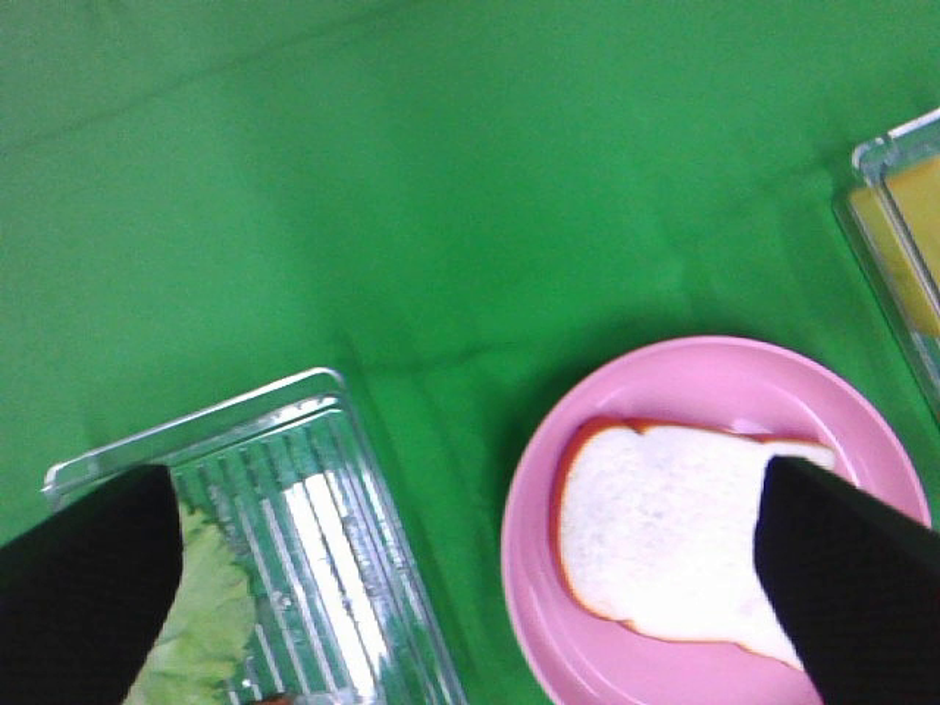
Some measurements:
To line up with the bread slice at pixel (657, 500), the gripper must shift right.
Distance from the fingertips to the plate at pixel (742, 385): 283 millimeters.
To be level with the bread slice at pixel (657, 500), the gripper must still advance 192 millimeters.
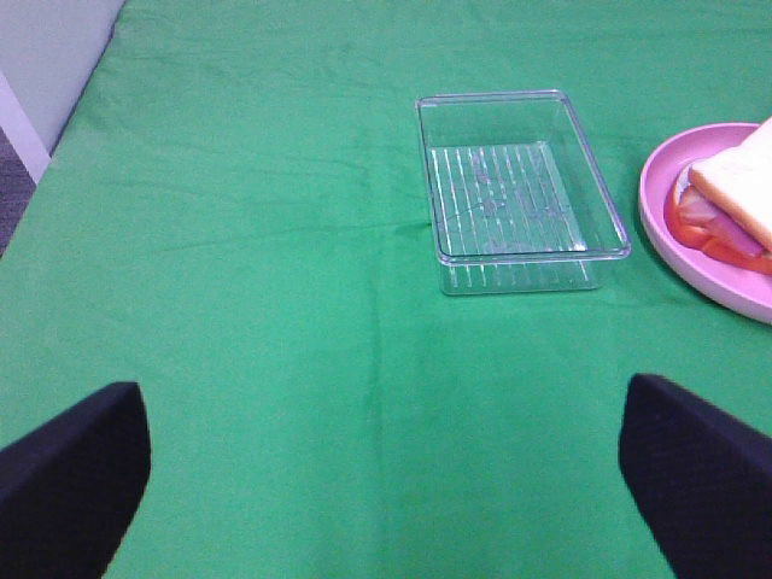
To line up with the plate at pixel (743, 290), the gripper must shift right.
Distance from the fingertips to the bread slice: 418 millimeters.
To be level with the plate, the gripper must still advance 298 millimeters.
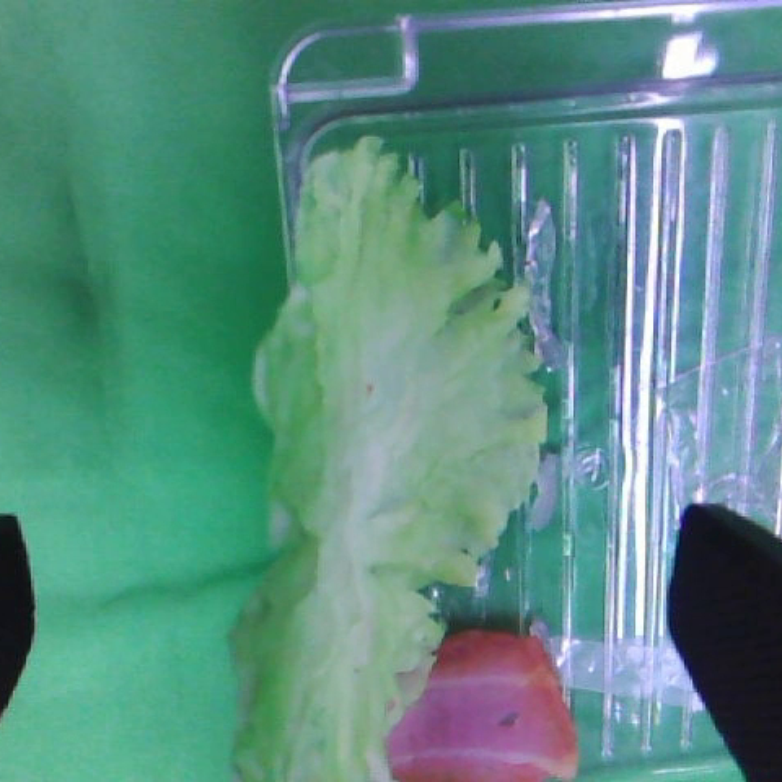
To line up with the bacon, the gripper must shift right.
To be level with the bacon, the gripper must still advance 55 millimeters.
